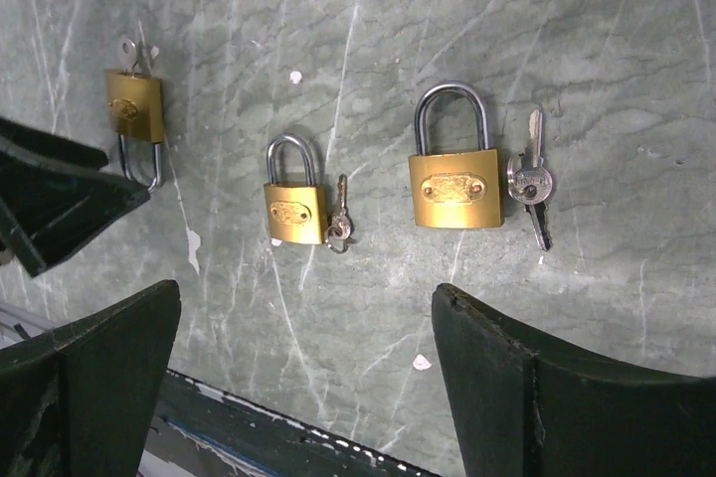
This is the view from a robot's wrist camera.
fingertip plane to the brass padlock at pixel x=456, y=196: 0.043 m
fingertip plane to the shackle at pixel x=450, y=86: 0.071 m
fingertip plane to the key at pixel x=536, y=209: 0.035 m
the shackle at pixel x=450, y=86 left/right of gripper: right
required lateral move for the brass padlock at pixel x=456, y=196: right
